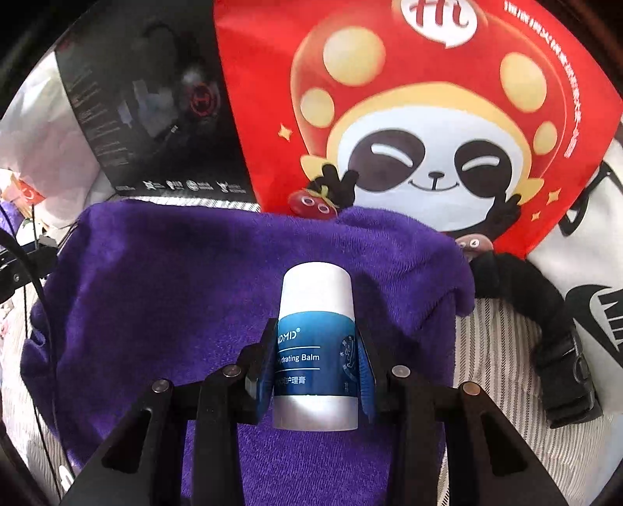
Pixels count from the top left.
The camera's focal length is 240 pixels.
How far into the scene is the purple towel at x=175, y=280, counting from the camera, in m?
0.151 m
From where this photo was taken, how far away is the point at x=158, y=172, in m?
0.177 m
For this image, determine the depth of the striped cloth at x=495, y=350. I need it in m.
0.125 m
camera to the point at x=484, y=178 distance pls
I need it in m.
0.100 m
Is it the point at x=231, y=264 or the point at x=243, y=199 that's farther from the camera?
The point at x=243, y=199
Would the point at x=204, y=320 be more than 0.06 m from the camera in this shot? Answer yes or no.
Yes
From this vantage point, how far off is the point at x=438, y=308, in m?
0.110 m
Tell me the distance from the viewpoint to the point at x=304, y=460. I need it in m.
0.094 m
